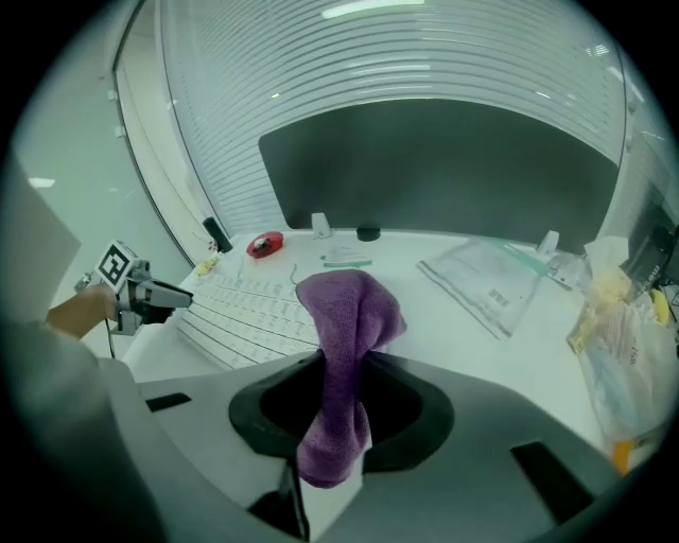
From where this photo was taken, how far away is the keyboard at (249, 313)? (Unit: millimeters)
194 mm
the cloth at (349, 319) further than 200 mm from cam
no
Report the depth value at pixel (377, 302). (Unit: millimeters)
108 mm
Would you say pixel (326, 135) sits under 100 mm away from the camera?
no
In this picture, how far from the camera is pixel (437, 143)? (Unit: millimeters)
193 mm
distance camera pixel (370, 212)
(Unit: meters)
0.322 m
